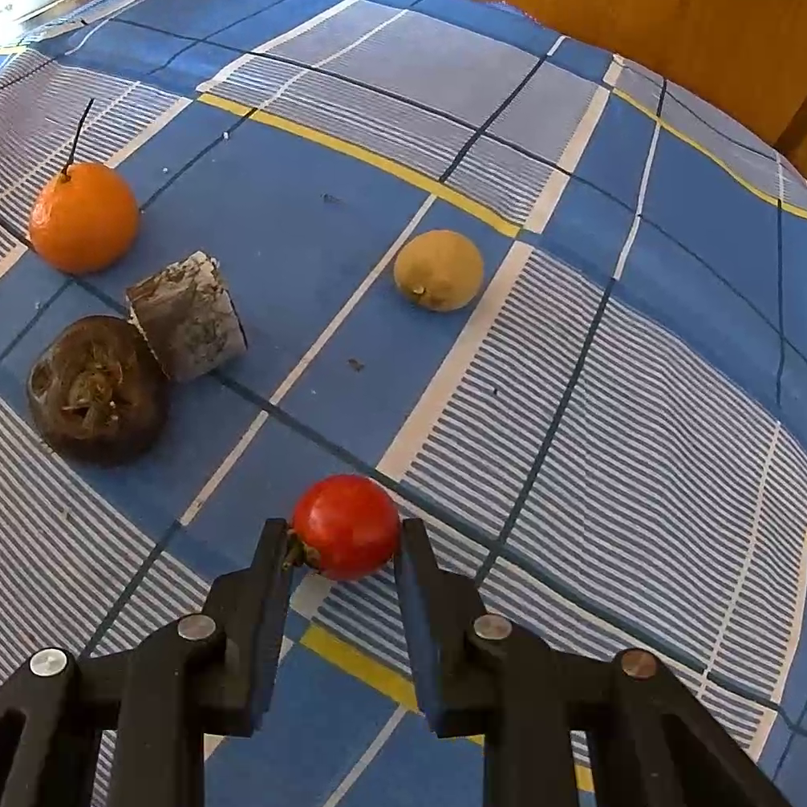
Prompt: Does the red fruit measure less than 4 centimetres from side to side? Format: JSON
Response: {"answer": true}

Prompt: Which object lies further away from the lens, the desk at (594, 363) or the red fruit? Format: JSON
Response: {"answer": "desk"}

